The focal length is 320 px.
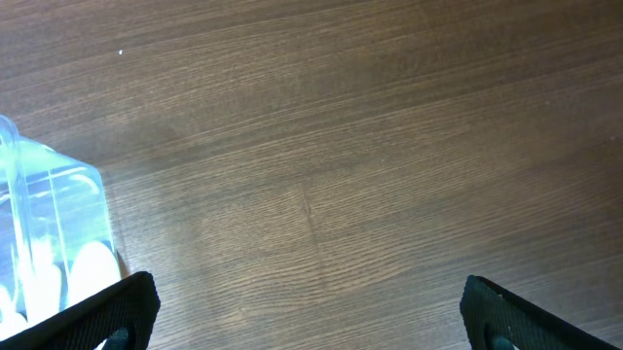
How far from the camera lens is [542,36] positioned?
310 millimetres

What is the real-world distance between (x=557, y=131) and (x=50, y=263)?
0.47 meters

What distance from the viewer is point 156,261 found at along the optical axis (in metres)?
0.27

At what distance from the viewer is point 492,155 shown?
0.29 m

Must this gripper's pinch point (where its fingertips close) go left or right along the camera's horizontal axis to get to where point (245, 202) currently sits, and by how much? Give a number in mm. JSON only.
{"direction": "left", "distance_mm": 55}

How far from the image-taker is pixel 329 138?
0.29m

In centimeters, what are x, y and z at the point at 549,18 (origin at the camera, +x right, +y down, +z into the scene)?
(24.2, -15.6, 31.4)

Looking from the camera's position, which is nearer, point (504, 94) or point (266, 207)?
point (266, 207)

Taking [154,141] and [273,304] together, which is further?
[154,141]

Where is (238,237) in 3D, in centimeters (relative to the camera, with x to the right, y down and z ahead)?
(-6.1, 5.5, 27.3)

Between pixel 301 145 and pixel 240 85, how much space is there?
0.08m

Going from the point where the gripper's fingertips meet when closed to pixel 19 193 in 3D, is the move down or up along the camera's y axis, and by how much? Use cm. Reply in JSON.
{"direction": "up", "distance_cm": 2.3}

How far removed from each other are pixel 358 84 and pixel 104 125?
0.794 ft

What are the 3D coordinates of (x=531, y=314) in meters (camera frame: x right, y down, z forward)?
(0.048, 0.031, 0.068)

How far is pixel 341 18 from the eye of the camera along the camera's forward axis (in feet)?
1.03

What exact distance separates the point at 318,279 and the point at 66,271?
214 mm

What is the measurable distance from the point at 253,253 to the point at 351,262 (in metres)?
0.08

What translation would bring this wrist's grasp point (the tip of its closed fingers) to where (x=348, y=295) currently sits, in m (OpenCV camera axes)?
(0.034, 0.067, 0.170)

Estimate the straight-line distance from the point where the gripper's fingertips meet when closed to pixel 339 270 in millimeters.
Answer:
182

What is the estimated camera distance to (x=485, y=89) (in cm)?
29.9

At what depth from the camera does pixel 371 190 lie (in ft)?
0.92

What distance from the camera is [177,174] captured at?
28.4cm

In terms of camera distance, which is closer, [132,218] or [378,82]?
[132,218]

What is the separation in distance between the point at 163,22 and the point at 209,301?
0.888 feet

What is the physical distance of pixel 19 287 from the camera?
0.26 metres
